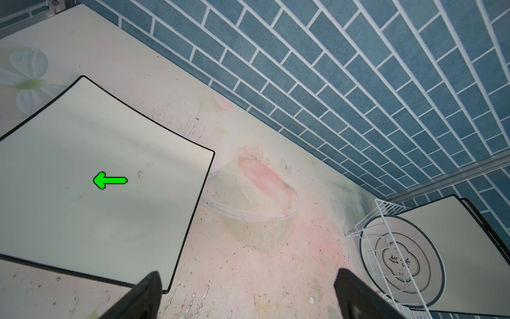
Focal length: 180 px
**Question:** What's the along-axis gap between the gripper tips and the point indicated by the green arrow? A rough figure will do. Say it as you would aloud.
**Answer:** fifteen centimetres

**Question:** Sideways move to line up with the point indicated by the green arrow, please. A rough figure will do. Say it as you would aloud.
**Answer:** left: twenty centimetres

